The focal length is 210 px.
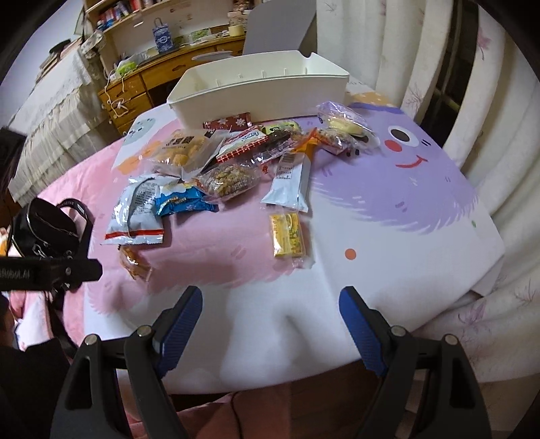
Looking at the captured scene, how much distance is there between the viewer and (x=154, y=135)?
0.360 metres

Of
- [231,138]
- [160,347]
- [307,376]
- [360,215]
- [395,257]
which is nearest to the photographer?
[160,347]

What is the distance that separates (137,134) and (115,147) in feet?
1.213

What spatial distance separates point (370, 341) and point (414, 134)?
40.9cm

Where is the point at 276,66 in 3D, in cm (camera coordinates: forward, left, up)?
(40.3, -1.5, 42.4)

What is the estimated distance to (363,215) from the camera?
220 mm

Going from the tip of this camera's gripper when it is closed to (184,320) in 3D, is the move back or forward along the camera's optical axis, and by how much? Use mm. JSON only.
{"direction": "back", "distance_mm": 41}

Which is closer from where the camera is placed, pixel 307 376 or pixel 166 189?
pixel 307 376

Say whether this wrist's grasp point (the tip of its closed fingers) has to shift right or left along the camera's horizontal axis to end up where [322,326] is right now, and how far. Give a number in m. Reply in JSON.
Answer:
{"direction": "right", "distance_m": 0.046}

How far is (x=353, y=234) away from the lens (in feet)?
0.688

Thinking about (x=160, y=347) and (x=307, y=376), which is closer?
(x=160, y=347)

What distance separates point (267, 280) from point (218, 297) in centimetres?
5.1

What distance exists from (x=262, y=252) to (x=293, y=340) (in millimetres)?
92

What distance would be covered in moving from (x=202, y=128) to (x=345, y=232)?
285 millimetres

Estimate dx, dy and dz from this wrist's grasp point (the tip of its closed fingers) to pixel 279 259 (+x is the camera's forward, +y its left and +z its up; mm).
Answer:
(75, -8, 9)

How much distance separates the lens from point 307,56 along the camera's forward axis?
1.275 ft

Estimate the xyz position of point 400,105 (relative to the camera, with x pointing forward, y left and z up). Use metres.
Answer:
(0.357, -0.315, 0.308)

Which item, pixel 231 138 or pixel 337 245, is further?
pixel 231 138

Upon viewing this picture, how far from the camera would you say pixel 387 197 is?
230 mm

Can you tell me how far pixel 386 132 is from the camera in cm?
30.1

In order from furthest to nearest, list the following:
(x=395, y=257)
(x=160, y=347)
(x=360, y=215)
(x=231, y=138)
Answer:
(x=231, y=138) → (x=360, y=215) → (x=395, y=257) → (x=160, y=347)

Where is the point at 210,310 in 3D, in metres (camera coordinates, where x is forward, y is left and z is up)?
(0.185, 0.059, -0.076)

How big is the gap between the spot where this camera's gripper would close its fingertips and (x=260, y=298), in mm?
64

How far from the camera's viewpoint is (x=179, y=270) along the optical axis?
20.7 centimetres

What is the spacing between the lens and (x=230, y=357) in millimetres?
162

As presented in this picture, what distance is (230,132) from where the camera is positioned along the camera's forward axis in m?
0.296

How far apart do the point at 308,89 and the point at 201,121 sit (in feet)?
0.604
